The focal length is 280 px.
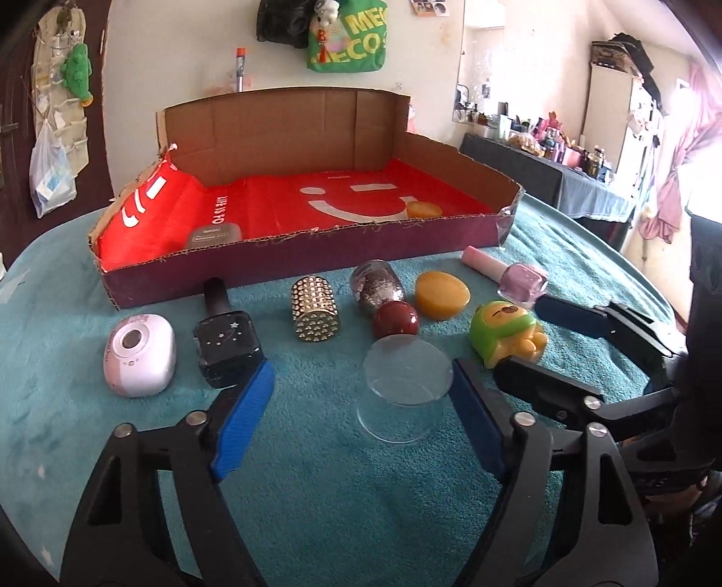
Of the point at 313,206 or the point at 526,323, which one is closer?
the point at 526,323

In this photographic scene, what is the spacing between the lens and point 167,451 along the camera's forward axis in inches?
2.16

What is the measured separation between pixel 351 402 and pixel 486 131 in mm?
1569

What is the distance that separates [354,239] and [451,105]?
144.1 centimetres

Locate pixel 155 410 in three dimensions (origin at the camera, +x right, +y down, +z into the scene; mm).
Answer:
(-103, 62, 104)

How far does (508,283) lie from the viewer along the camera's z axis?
19.4 centimetres

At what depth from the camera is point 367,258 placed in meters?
0.21

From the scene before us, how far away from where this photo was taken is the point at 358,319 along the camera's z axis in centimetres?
17.1

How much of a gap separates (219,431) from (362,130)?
427 millimetres

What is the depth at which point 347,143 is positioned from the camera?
389 mm

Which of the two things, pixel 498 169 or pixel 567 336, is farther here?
pixel 498 169

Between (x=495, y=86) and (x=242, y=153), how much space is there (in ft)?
5.14

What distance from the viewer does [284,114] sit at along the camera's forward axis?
1.077 feet

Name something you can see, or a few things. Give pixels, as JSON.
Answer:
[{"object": "clear glass cup", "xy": [405, 386]}]

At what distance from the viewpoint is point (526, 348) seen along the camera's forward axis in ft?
0.40

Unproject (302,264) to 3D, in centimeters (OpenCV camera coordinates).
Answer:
(-3.9, -1.6, 19.0)

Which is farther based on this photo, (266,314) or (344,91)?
(344,91)

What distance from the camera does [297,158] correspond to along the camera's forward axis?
377 millimetres
